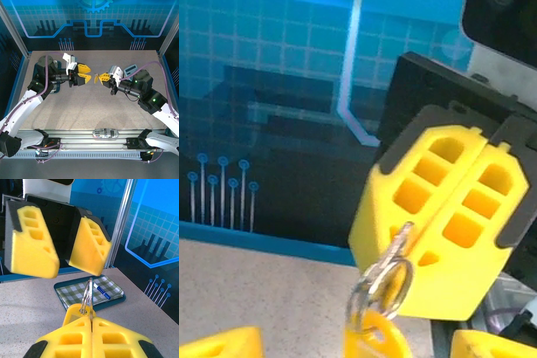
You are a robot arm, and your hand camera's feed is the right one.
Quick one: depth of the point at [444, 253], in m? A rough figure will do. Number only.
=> 0.13
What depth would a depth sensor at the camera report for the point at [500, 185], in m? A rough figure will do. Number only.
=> 0.15
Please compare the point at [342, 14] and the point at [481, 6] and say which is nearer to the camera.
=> point at [481, 6]
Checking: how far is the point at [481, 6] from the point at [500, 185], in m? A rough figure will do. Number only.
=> 0.06
